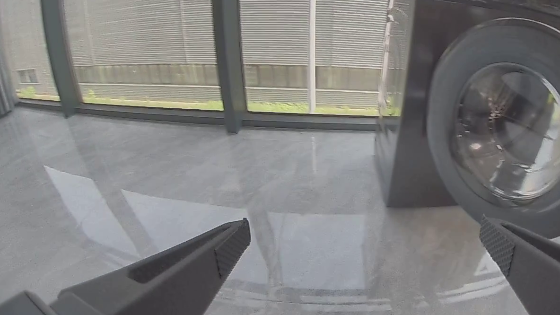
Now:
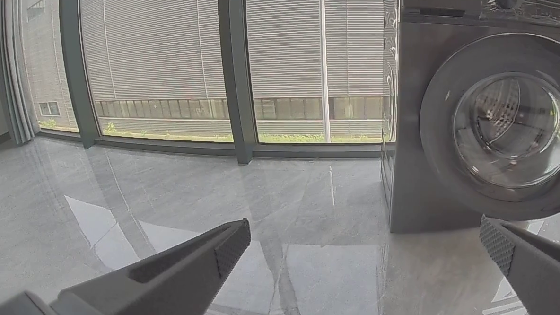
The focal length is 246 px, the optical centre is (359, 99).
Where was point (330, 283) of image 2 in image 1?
[328, 256]
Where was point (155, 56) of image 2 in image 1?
[140, 18]
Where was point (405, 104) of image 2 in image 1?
[413, 80]
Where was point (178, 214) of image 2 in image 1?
[167, 186]
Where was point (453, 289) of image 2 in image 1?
[446, 263]
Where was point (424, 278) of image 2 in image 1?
[419, 252]
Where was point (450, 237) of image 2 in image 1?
[442, 212]
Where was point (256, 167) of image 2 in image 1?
[246, 136]
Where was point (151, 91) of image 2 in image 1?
[135, 55]
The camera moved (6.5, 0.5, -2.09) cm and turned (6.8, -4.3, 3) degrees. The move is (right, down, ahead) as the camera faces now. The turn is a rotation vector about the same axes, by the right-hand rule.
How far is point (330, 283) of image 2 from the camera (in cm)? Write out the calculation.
Same point in image 1: (328, 256)
Lens distortion: too large to triangulate
Estimated depth ≈ 60.8 cm
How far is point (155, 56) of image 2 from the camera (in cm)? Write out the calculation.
Same point in image 1: (140, 18)
Lens distortion: too large to triangulate
Estimated depth ≈ 121.6 cm
